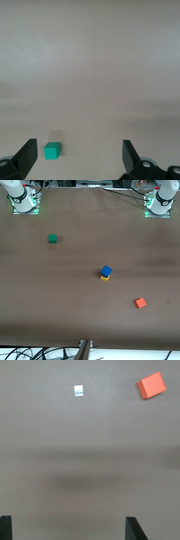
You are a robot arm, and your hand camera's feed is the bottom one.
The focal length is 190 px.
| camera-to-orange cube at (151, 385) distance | 48.8 centimetres |
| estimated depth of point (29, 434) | 56.0 centimetres |
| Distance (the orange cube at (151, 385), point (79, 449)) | 25.9 centimetres |
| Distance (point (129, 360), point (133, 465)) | 29.3 centimetres |
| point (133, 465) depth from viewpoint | 58.1 centimetres |
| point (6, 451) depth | 56.9 centimetres |
